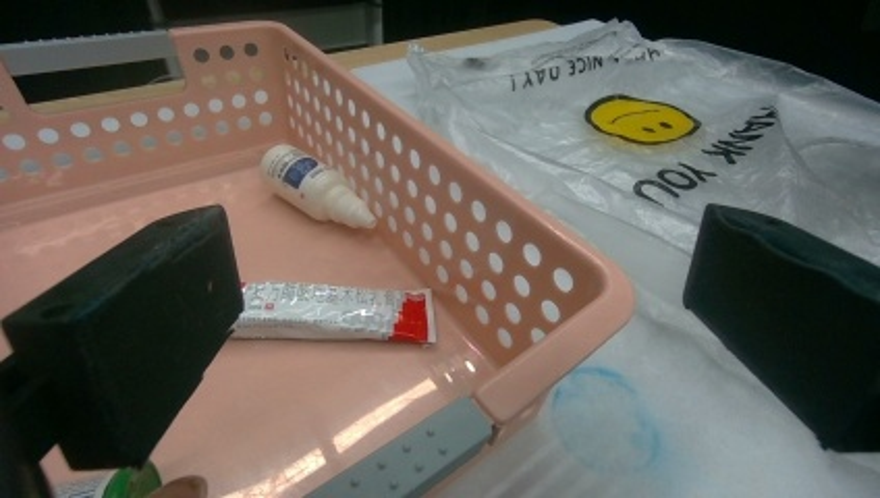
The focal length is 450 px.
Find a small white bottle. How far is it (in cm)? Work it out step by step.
Location: (310, 185)
Edges: (307, 211), (331, 168)
Size in the image = sqrt((331 - 307)**2 + (211 - 168)**2) = 49 px
Real size ~ 2.9 cm
Distance from the camera = focal length * real size / size in the image = 450 * 2.9 / 49 = 26.6 cm
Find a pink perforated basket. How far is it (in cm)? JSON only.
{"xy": [297, 405], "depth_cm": 18.2}
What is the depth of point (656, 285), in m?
0.248
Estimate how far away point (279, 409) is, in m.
0.180
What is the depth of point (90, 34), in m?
1.333
